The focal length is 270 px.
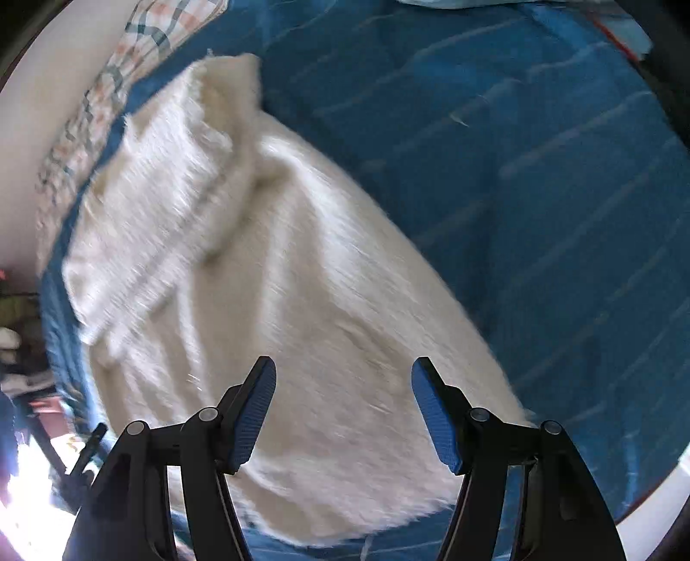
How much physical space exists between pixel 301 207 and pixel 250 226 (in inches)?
1.36

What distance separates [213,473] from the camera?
4.6 centimetres

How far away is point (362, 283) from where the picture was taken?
0.120 m

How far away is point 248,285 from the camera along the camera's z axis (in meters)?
0.139

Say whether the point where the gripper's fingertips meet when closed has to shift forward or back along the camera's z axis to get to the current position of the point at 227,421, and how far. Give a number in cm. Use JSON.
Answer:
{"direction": "back", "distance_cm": 6.3}

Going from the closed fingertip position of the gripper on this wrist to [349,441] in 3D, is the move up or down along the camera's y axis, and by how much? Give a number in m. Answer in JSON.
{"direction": "down", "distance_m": 0.042}

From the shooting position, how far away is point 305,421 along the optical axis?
0.420 feet

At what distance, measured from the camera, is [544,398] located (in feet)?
0.313

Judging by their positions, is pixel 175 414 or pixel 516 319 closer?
pixel 516 319

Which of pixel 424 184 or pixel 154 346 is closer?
pixel 424 184

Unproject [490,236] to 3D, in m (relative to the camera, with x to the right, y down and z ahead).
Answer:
(0.064, -0.025, 0.103)

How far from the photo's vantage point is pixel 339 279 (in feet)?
0.405

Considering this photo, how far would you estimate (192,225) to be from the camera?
5.50 inches

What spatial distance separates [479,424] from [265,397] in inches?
3.10

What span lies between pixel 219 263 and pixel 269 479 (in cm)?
14.3

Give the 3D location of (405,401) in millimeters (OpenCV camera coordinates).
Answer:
(29, 53, 118)

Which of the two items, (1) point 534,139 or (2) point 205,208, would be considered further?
(2) point 205,208

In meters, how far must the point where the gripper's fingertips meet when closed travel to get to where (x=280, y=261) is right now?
0.063

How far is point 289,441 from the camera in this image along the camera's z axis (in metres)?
0.130

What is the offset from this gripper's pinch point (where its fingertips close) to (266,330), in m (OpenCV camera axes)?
(-0.043, -0.016, 0.005)

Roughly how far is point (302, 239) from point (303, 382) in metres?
0.072

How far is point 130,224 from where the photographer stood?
0.152 m

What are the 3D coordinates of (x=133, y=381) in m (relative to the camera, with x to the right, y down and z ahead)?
(-0.185, 0.078, 0.164)

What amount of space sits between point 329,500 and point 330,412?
6.8cm

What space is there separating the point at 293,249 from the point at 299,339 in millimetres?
46
